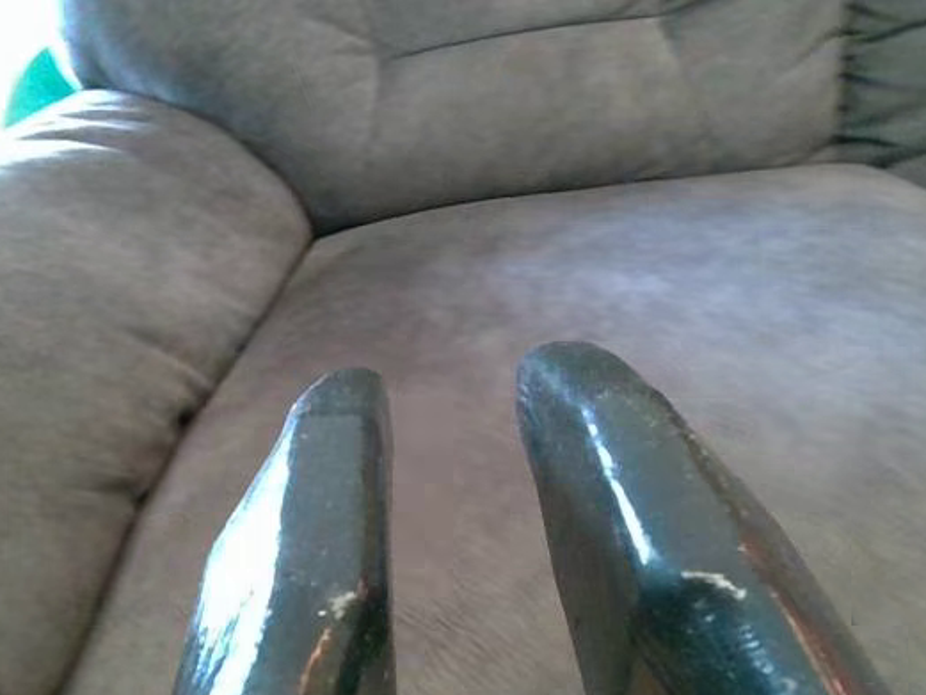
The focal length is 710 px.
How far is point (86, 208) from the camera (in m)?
0.427
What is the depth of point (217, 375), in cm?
42.5
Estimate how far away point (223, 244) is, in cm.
49.3
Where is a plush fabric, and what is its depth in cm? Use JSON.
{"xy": [390, 107], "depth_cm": 57.8}
